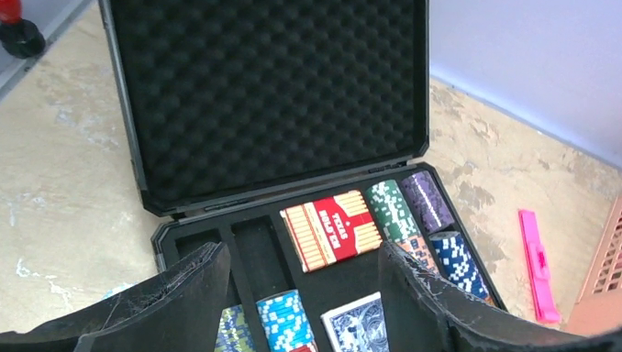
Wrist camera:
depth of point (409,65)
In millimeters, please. 472 millimeters
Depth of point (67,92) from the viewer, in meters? 0.438 meters
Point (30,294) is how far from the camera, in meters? 0.343 meters
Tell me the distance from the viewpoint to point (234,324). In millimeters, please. 321 millimeters
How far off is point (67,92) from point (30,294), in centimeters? 21.8 centimeters
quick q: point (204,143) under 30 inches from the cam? yes
